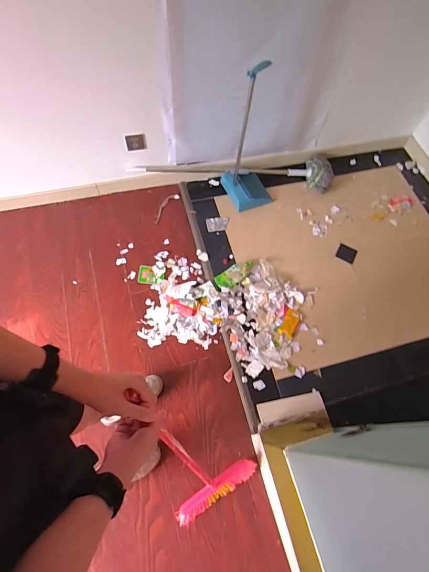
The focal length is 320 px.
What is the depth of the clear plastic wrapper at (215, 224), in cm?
170.6
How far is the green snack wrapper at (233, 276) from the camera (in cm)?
156.5
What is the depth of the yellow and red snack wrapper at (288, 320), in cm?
149.0
